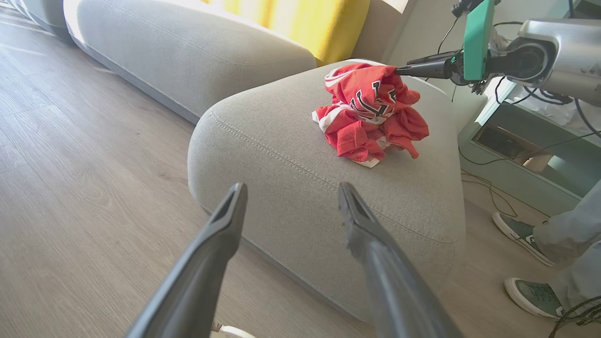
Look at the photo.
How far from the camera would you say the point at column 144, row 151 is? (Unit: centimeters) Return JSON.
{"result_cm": 76.2}

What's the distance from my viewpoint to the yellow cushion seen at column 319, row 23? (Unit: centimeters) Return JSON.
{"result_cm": 102.1}

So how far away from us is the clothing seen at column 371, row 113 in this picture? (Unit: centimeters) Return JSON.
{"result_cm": 36.4}

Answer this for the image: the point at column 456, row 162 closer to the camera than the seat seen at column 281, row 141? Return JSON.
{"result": false}

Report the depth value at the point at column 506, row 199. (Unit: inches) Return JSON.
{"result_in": 47.3}

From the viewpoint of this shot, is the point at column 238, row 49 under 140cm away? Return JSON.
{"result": true}

